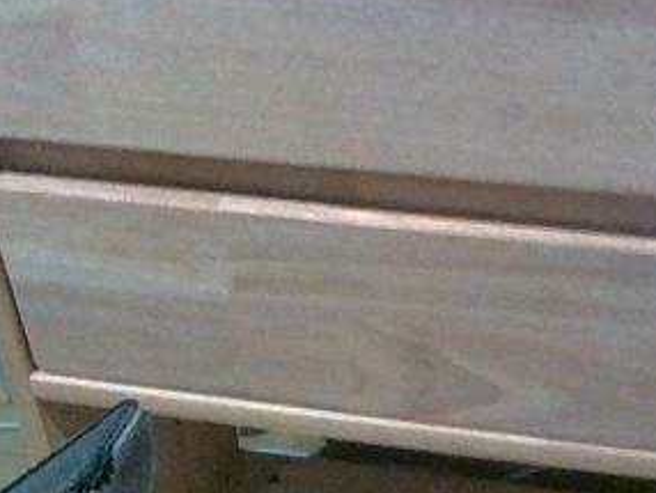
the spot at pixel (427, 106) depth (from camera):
41.6 centimeters
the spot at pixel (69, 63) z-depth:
45.7 centimeters
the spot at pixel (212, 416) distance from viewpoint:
55.4 centimeters
